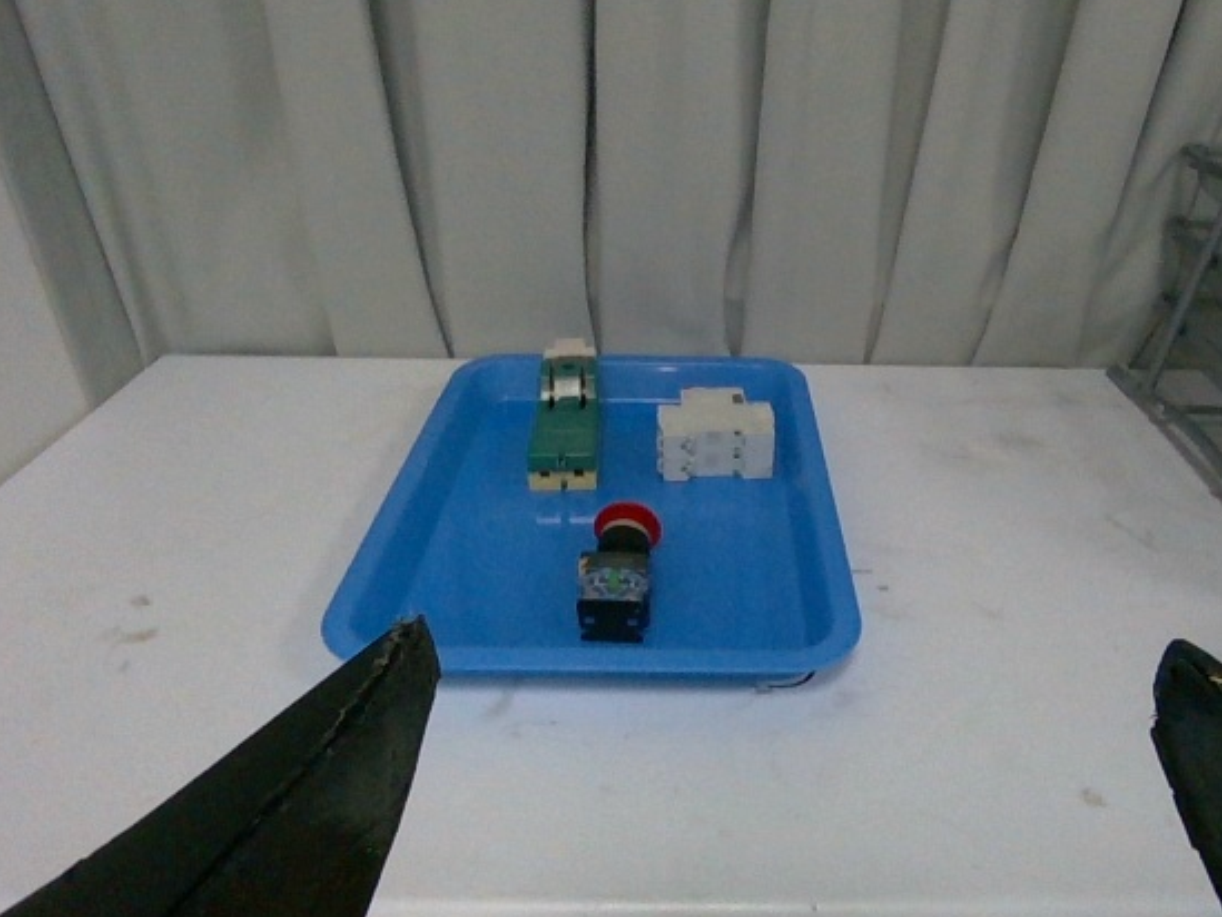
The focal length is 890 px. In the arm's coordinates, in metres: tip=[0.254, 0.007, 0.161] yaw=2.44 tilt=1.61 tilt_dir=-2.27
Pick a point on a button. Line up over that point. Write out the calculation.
Button: at (617, 577)
Going straight down, the gripper lands: below the picture
Gap right in the picture: about -0.048 m
Gap up in the picture: about 0.295 m
Picture right, in the arm's axes = (cos(yaw), sin(yaw)) = (cos(2.44), sin(2.44)) = (-0.764, 0.645)
Picture up, in the arm's axes = (-sin(yaw), cos(yaw)) = (-0.645, -0.764)
Move = gap right * picture right + gap up * picture up = -0.048 * (-0.764, 0.645) + 0.295 * (-0.645, -0.764) = (-0.154, -0.256) m
Goal = tip + move = (0.254, 0.007) + (-0.154, -0.256) = (0.100, -0.249) m
Length of the move = sqrt((-0.154)^2 + (-0.256)^2) = 0.299 m
Lined up before the move (within 0.02 m)? 0.299 >= 0.02, so no
